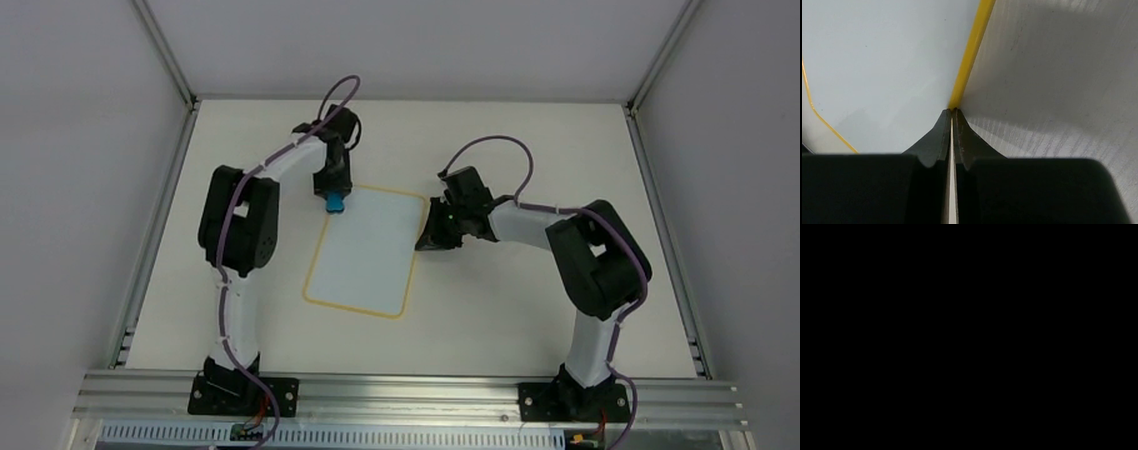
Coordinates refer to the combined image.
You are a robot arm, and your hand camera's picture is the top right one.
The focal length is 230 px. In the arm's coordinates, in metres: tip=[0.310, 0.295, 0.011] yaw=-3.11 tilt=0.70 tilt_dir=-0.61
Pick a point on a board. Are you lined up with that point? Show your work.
Board: pixel (885, 34)
Going straight down, the gripper lands at: (956, 112)
Error right in the picture ~ -0.061 m
Error up in the picture ~ 0.045 m
Picture right, in the arm's axes = (cos(yaw), sin(yaw)) = (cos(-3.11), sin(-3.11)) = (-1.000, -0.032)
Picture up, in the arm's axes = (-sin(yaw), cos(yaw)) = (0.032, -1.000)
Move = error right * picture right + error up * picture up = -0.061 * (-1.000, -0.032) + 0.045 * (0.032, -1.000) = (0.062, -0.043) m
Target = tip + move = (0.310, 0.295) + (0.062, -0.043) = (0.372, 0.252) m
Length of the move = sqrt(0.062**2 + (-0.043)**2) = 0.075 m
Lined up (within 0.02 m)? 0.075 >= 0.02, so no
